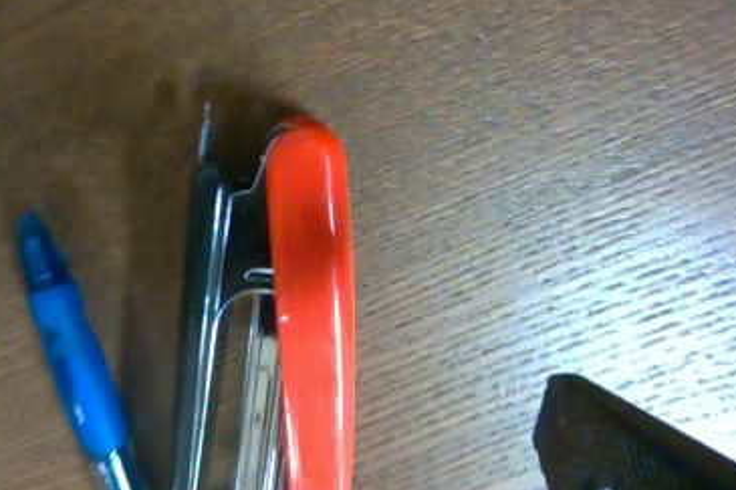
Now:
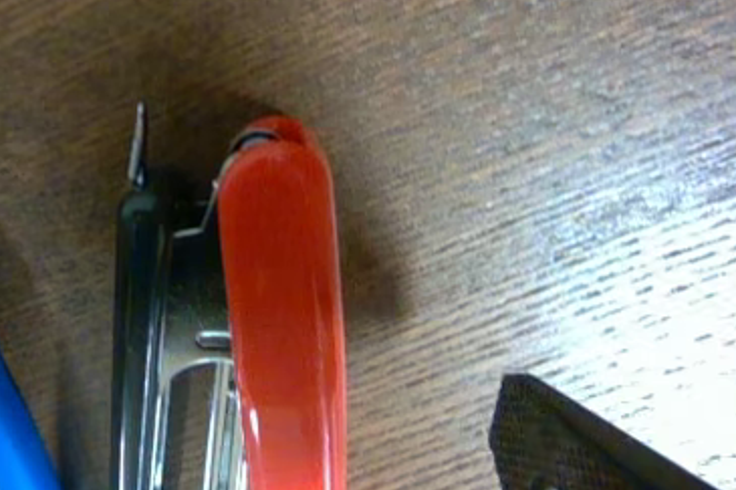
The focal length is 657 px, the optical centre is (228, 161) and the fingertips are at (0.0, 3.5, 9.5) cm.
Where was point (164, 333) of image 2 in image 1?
[222, 273]
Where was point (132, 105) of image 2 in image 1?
[194, 107]
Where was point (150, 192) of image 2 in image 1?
[214, 164]
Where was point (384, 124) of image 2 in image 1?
[377, 123]
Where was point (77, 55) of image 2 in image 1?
[153, 71]
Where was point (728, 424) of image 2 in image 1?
[637, 354]
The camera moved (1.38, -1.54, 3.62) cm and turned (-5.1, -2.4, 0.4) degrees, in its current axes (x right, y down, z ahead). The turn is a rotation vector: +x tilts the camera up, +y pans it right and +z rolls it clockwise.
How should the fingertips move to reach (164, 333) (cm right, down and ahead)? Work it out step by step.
Match in image 1: (222, 273)
Lens distortion: small
Without the rotation = (222, 273) rotated by (5.1, 2.4, -0.4) degrees = (250, 214)
Disparity in y = 214 - 333 = -119 px
Pixels from centre = 214 - 161 = 53 px
Depth = (focal length × move down - pixels from centre × move ahead) / disparity = (657 × (-1.54) - 53 × 3.62) / (-119) = (-1011.78 - 191.86) / (-119) = -1203.64 / (-119) = 10.1 cm
Right of the camera = (x - centre x) × depth / focal length = (164 - 228) × 10.1 / 657 = -1.0 cm
Down from the camera = (y - centre y) × depth / focal length = (333 - 161) × 10.1 / 657 = 2.6 cm
Offset = (right, down, depth) - fingertips = (-1.0, 2.6, 10.1) - (0.0, 3.5, 9.5) = (-1.0, -0.9, 0.6) cm
Would closing now pinch that exact spot? maybe
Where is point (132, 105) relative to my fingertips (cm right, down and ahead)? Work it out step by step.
Match in image 1: (194, 107)
Lens distortion: small
Without the rotation = (194, 107) rotated by (5.1, 2.4, -0.4) degrees = (221, 48)
Disparity in x = 221 - 132 = 89 px
Pixels from centre = 221 - 228 = -7 px
Depth = (focal length × move right - pixels from centre × move ahead) / disparity = (657 × 1.38 - (-7) × 3.62) / 89 = (906.66 - (-25.34)) / 89 = 932 / 89 = 10.5 cm
Right of the camera = (x - centre x) × depth / focal length = (132 - 228) × 10.5 / 657 = -1.5 cm
Down from the camera = (y - centre y) × depth / focal length = (105 - 161) × 10.5 / 657 = -0.9 cm
Offset = (right, down, depth) - fingertips = (-1.5, -0.9, 10.5) - (0.0, 3.5, 9.5) = (-1.5, -4.4, 1.0) cm
Would closing now pinch that exact spot? no
